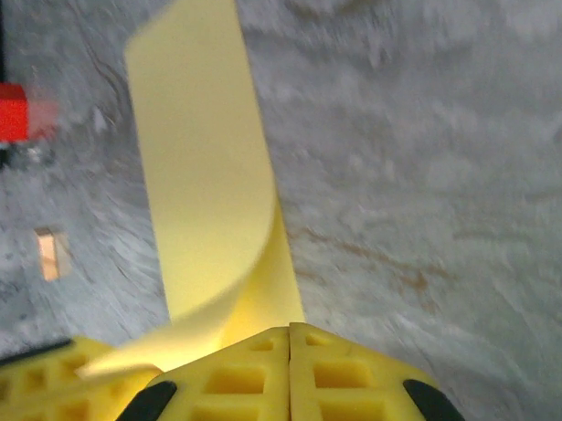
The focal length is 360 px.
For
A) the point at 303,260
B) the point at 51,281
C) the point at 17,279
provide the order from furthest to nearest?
the point at 17,279 → the point at 51,281 → the point at 303,260

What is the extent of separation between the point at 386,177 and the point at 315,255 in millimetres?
40

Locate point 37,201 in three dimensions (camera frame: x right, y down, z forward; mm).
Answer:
(-309, -12, 454)

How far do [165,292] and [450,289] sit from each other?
0.585 ft

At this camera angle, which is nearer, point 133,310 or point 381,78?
point 381,78

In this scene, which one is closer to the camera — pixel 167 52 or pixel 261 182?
pixel 261 182

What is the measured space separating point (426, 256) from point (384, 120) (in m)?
0.040

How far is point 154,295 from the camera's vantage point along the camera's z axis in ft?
0.782

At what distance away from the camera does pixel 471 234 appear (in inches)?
3.47

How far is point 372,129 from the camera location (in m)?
0.102

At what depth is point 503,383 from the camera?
89 mm

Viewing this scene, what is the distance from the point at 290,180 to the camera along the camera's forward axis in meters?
0.130

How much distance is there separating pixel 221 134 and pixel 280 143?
3.6 centimetres

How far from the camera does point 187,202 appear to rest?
0.606ft

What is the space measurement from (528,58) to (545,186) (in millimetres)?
27

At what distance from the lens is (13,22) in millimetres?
376

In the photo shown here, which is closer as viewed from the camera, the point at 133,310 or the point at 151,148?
the point at 151,148

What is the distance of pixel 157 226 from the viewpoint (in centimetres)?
21.5

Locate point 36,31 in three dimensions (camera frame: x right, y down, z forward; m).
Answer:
(-0.221, -0.162, 0.322)

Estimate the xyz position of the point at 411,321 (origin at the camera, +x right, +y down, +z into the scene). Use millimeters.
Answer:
(39, 33, 105)

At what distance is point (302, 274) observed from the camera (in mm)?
134

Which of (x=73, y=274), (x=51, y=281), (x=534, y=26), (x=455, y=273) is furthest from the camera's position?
(x=51, y=281)

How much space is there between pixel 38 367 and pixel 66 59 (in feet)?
0.795
